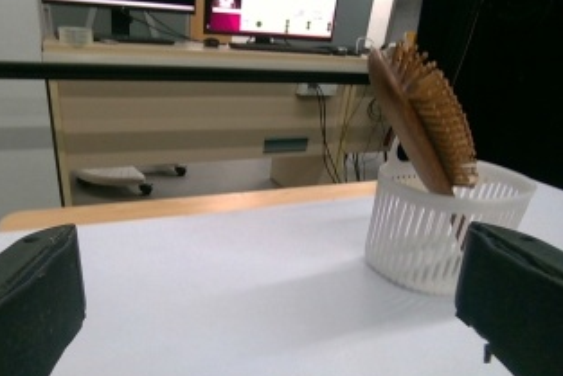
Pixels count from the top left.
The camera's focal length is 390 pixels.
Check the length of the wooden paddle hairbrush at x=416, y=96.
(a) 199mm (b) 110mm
b

